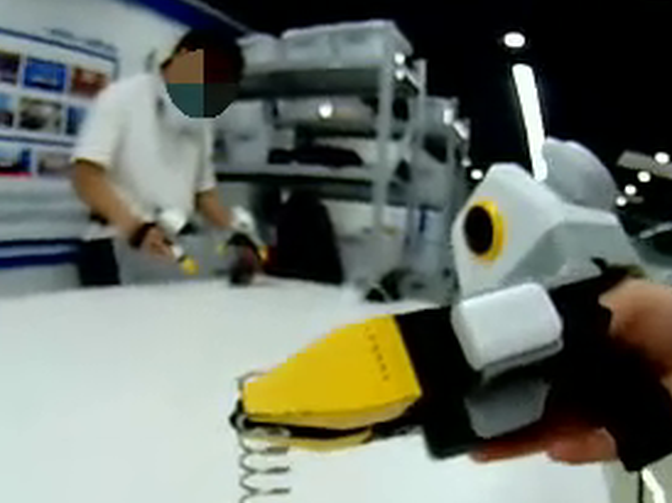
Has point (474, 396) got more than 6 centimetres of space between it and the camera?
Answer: yes
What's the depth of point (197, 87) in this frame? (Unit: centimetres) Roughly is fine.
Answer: 143 centimetres
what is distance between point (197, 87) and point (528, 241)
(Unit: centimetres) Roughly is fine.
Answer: 140 centimetres
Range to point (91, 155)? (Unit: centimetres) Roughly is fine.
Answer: 137 centimetres
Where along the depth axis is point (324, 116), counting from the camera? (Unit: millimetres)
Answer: 3971 millimetres
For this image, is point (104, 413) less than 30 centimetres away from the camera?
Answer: no
